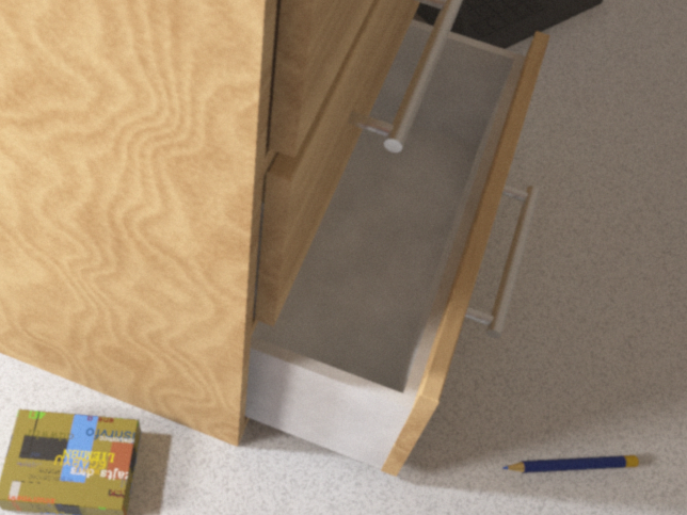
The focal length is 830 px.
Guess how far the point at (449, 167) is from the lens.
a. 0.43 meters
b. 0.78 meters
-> b. 0.78 meters
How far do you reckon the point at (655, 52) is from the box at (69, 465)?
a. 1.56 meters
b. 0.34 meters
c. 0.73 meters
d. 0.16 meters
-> c. 0.73 meters
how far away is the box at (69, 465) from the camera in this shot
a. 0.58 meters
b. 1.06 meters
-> a. 0.58 meters
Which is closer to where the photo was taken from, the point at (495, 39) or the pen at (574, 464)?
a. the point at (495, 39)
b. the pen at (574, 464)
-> b. the pen at (574, 464)
